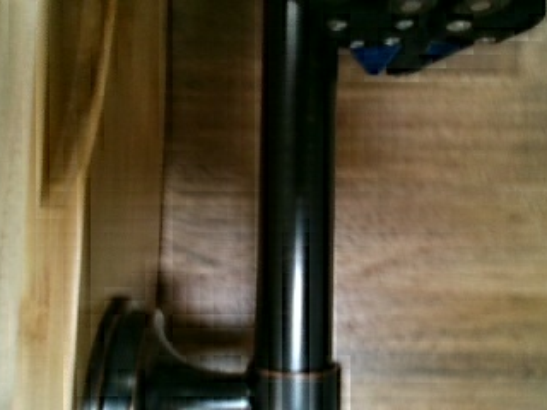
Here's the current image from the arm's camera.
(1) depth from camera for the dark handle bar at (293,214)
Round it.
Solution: Maybe 14 cm.
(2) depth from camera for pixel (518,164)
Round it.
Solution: Maybe 21 cm.
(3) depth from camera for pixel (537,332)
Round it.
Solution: Maybe 21 cm.
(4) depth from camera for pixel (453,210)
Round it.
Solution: Maybe 21 cm.
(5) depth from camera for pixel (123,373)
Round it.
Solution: Maybe 12 cm.
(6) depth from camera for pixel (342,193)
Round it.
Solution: Maybe 21 cm.
